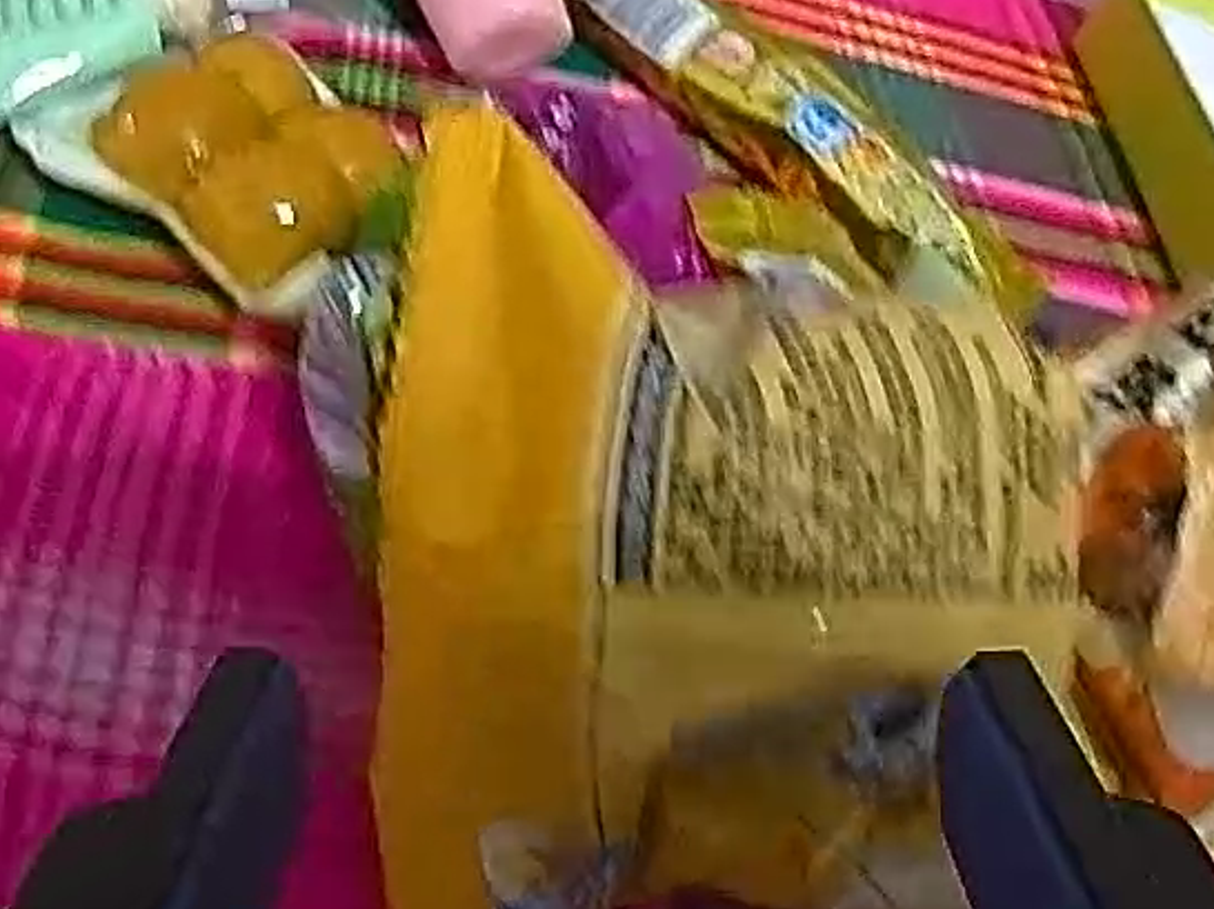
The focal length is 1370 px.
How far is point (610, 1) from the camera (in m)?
0.293
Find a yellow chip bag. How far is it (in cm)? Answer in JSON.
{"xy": [688, 552], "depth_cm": 13.6}
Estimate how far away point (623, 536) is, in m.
0.137
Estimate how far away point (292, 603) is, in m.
0.191
